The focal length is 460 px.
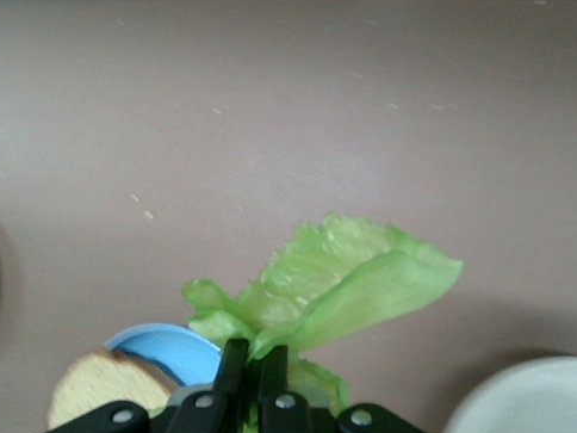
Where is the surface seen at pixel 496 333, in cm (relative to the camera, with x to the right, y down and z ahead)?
(16.2, 9.1, 36.0)

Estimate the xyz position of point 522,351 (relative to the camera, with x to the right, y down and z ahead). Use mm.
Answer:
(179, 103, 353)

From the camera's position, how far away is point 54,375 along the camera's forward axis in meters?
0.487

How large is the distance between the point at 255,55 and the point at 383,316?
33.8cm

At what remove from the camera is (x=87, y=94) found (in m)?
0.497

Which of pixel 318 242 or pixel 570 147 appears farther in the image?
pixel 570 147

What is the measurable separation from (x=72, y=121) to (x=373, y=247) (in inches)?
17.47

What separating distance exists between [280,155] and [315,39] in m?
0.112

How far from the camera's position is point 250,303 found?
6.56 inches

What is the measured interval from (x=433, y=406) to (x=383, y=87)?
0.267 meters

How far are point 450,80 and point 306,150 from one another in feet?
0.445

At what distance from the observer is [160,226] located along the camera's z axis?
1.504ft

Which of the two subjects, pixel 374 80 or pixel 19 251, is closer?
pixel 374 80

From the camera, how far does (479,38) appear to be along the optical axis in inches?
14.84

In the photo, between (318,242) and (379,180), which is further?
(379,180)

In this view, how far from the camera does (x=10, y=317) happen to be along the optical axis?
1.674 feet

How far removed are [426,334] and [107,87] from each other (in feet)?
1.315

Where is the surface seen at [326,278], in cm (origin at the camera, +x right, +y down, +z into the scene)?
(1.3, 2.2, 16.7)

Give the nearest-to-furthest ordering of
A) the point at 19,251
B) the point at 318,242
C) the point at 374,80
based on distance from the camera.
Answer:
the point at 318,242 < the point at 374,80 < the point at 19,251

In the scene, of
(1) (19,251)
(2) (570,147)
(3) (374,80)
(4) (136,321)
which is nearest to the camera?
(2) (570,147)

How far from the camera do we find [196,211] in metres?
0.447

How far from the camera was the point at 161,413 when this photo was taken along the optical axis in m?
0.122

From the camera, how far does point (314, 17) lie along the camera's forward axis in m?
0.422
